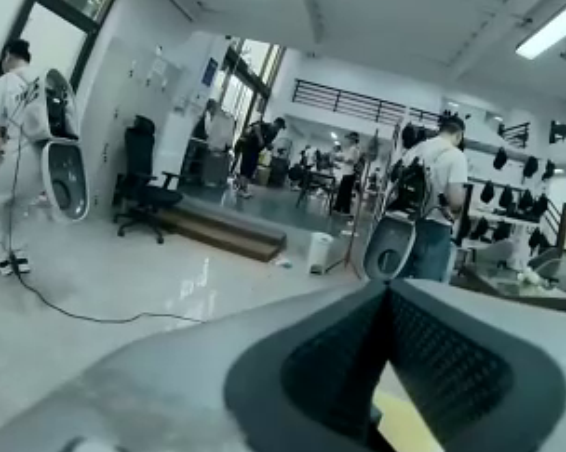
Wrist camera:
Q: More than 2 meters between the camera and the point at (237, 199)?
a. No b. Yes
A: b. Yes
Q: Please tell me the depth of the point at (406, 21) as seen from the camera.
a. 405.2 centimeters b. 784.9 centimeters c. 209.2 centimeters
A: c. 209.2 centimeters
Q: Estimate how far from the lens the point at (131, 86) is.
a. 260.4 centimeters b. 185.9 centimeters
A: a. 260.4 centimeters
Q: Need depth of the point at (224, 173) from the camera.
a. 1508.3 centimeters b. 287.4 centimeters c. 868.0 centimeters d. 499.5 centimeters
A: d. 499.5 centimeters
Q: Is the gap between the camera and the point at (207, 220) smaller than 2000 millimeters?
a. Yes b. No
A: b. No
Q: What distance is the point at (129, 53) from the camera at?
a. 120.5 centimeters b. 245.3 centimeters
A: b. 245.3 centimeters
